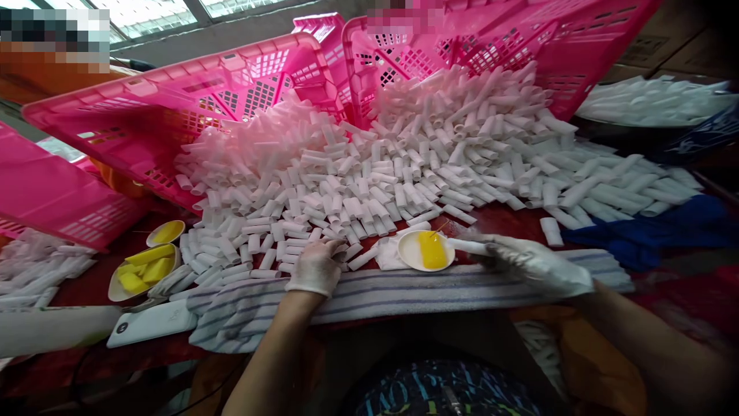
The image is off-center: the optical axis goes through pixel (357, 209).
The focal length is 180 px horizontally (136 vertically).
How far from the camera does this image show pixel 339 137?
43.8 centimetres

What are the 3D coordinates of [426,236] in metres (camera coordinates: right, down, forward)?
(0.130, 0.069, 0.344)

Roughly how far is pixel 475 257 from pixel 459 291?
0.260ft

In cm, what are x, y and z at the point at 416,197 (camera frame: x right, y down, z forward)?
(12.7, -3.4, 39.5)

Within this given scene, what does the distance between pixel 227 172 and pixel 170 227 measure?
0.847ft

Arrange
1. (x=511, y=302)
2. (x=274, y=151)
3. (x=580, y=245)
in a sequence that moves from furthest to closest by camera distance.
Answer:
(x=274, y=151) > (x=580, y=245) > (x=511, y=302)

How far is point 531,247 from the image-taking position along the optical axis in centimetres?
23.6

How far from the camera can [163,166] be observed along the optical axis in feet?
1.456

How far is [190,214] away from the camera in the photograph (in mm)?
558

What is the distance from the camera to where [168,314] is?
1.095 ft

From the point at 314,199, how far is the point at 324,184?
0.182 ft

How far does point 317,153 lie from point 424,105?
0.311 metres

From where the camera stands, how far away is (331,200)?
0.419 m

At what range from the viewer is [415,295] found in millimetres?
296

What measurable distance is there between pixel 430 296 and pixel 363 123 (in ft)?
1.768

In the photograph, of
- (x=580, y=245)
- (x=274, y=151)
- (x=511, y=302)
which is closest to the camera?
(x=511, y=302)

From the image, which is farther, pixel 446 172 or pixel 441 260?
pixel 446 172

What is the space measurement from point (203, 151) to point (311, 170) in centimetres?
25.9

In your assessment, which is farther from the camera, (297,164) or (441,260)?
(297,164)

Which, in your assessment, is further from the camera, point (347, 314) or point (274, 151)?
point (274, 151)

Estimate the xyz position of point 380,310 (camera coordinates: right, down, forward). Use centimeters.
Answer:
(3.7, 21.5, 29.2)

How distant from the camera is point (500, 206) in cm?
39.9

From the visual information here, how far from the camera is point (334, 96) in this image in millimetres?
406
